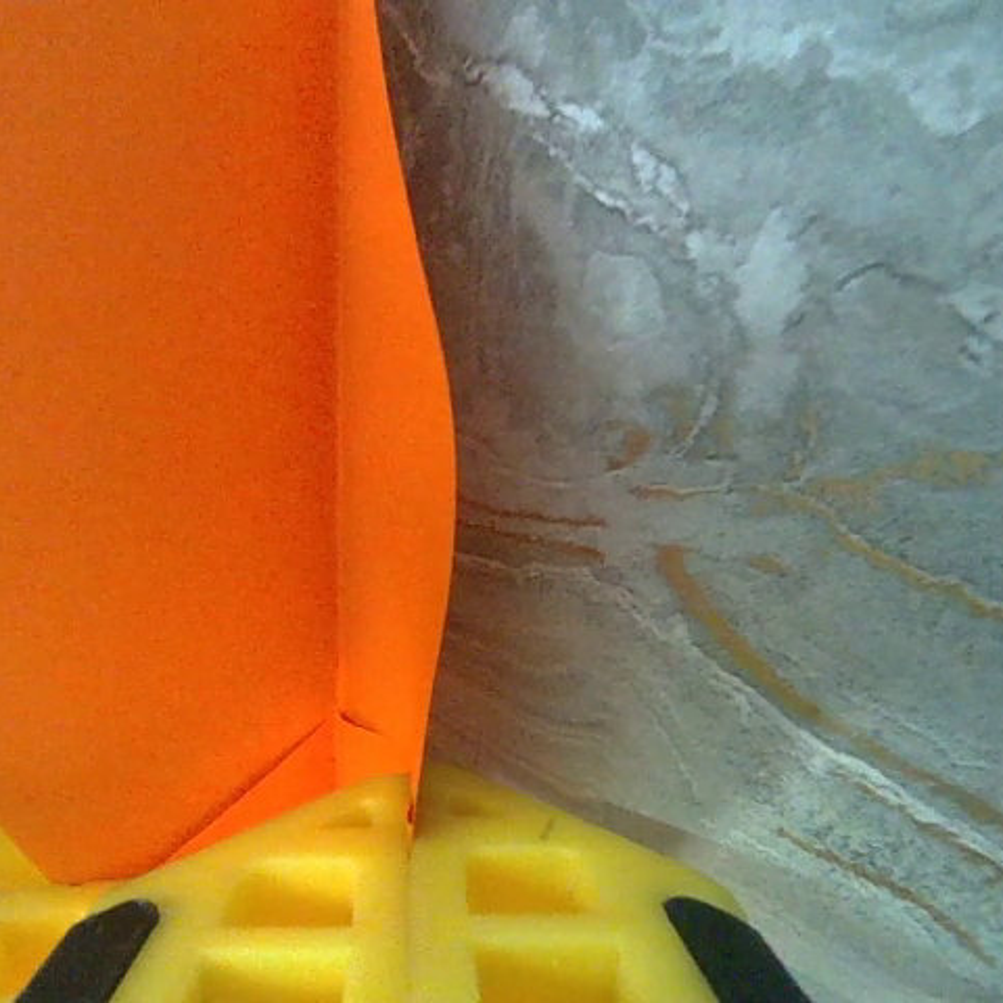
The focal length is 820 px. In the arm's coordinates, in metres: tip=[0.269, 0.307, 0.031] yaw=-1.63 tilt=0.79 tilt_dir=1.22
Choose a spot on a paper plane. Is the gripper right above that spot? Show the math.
Paper plane: at (67, 398)
Going straight down, the gripper lands at: (489, 761)
Offset right in the image ≈ -0.016 m
Offset up in the image ≈ 0.048 m
Image right, in the arm's axes = (cos(yaw), sin(yaw)) = (cos(-1.63), sin(-1.63)) = (-0.059, -0.998)
Image up, in the arm's axes = (-sin(yaw), cos(yaw)) = (0.998, -0.059)
Move = offset right * image right + offset up * image up = -0.016 * (-0.059, -0.998) + 0.048 * (0.998, -0.059) = (0.049, 0.013) m
Target = tip + move = (0.269, 0.307) + (0.049, 0.013) = (0.318, 0.320) m
Distance to move = sqrt(0.049^2 + 0.013^2) = 0.051 m
Lined up (within 0.02 m)? 0.051 >= 0.02, so no
